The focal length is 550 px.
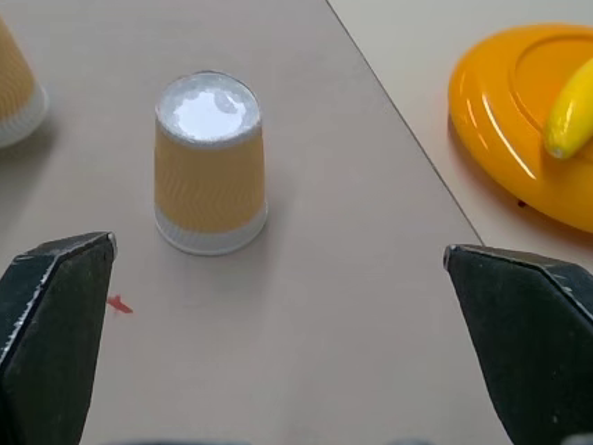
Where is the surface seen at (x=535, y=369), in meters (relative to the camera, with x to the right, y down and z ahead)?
(0.033, 0.020, 0.079)

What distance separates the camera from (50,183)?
1.085ft

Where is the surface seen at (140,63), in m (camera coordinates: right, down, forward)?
(-0.118, -0.121, 0.406)

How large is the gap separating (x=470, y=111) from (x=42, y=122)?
11.30 inches

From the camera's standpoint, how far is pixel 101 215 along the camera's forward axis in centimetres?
32.3

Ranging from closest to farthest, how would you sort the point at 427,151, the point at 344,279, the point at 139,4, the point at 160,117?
the point at 160,117, the point at 344,279, the point at 427,151, the point at 139,4

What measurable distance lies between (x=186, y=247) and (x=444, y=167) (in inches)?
7.32

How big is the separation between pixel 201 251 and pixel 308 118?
0.140m

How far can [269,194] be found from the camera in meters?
0.350

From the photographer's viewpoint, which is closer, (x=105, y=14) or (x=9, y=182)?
(x=9, y=182)

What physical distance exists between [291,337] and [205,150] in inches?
4.37

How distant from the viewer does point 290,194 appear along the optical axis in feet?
1.155

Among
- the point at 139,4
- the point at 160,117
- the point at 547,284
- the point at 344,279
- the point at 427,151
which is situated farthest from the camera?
the point at 139,4

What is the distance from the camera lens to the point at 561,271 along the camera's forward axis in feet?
0.251

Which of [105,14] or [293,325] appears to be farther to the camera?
[105,14]

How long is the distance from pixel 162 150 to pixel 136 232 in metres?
0.072

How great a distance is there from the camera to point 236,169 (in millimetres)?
272

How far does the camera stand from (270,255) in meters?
0.324

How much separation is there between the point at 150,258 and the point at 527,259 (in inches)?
10.14

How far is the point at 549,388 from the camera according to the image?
76 millimetres

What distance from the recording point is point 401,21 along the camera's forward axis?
1.563 feet

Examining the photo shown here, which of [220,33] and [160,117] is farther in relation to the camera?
[220,33]

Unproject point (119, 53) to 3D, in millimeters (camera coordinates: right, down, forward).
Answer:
(-136, -131, 410)
